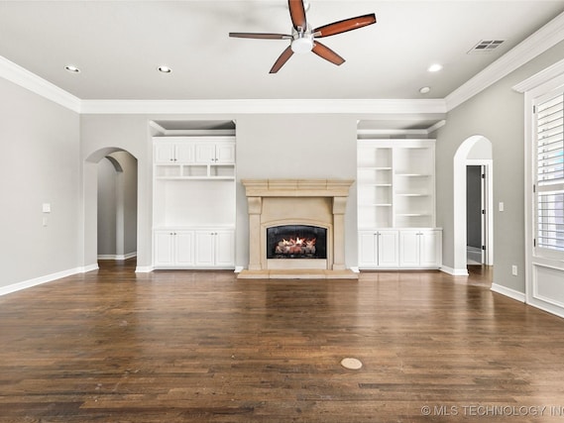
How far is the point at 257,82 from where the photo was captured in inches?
166

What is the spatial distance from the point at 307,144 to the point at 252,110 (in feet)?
3.69

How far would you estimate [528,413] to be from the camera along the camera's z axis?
144 cm

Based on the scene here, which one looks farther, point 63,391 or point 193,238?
point 193,238

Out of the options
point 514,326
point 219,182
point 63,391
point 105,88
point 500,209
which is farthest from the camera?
point 219,182

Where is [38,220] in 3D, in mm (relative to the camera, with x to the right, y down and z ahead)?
(-3561, 130, 4202)

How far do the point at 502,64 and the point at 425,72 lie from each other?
2.79 ft

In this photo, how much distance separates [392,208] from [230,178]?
3043 millimetres

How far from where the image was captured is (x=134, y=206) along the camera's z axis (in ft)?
23.3

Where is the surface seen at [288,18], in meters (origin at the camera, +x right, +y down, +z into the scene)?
(0.07, -1.89, 2.78)

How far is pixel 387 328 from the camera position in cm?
252

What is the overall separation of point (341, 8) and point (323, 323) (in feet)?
9.65

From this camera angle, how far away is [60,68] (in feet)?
12.6

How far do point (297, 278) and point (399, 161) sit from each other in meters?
3.01

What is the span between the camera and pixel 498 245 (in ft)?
12.2

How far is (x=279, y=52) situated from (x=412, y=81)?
6.86 ft

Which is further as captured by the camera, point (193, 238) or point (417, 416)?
point (193, 238)

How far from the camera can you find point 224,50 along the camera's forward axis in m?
3.35

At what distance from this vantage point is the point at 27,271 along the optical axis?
4024 mm

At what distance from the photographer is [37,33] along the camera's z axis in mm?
3057

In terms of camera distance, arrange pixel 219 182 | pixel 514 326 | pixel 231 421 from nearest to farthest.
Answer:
pixel 231 421, pixel 514 326, pixel 219 182

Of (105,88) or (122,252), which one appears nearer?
(105,88)

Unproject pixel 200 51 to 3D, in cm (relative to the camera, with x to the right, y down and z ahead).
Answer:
(-96, -190, 337)
